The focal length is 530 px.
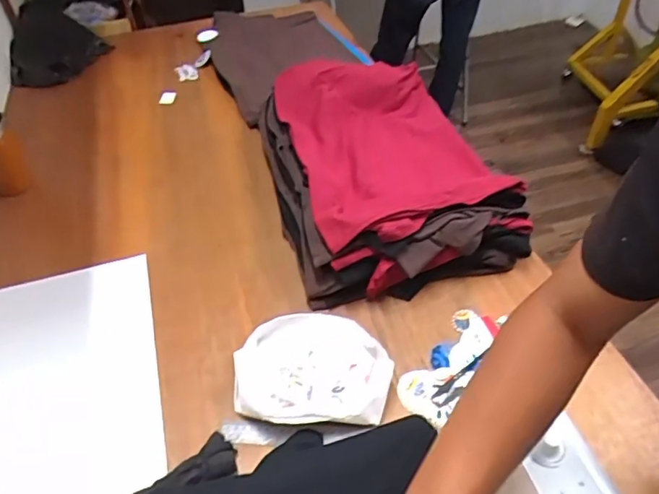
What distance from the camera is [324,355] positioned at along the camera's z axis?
0.735 meters

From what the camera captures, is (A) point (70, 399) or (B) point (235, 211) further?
(B) point (235, 211)

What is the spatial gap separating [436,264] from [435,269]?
29mm

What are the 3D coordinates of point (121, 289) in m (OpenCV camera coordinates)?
(-0.345, 0.071, 0.880)

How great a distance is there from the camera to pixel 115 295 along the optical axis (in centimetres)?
87.7

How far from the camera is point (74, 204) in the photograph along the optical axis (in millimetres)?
1053

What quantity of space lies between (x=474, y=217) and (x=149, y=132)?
0.749 m

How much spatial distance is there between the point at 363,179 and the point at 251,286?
0.285m

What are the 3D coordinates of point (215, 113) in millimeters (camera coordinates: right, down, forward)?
(-247, -289, 1152)

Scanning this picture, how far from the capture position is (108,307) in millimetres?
874

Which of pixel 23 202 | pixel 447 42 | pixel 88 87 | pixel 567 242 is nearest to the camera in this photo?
pixel 23 202

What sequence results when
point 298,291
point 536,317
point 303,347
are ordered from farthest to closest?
point 298,291
point 303,347
point 536,317

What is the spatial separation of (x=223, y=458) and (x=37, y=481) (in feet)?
1.327

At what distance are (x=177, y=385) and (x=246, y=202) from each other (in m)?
0.490

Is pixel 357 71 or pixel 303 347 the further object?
pixel 357 71

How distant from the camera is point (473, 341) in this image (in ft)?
2.470

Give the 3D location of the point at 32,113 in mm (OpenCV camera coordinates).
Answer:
(-743, -336, 1332)

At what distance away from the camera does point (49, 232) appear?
105.1cm

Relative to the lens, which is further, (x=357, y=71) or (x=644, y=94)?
(x=644, y=94)

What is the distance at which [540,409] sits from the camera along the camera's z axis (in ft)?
1.375

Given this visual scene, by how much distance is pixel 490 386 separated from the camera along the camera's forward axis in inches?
16.98

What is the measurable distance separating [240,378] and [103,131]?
0.754 metres

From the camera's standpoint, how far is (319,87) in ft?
3.387
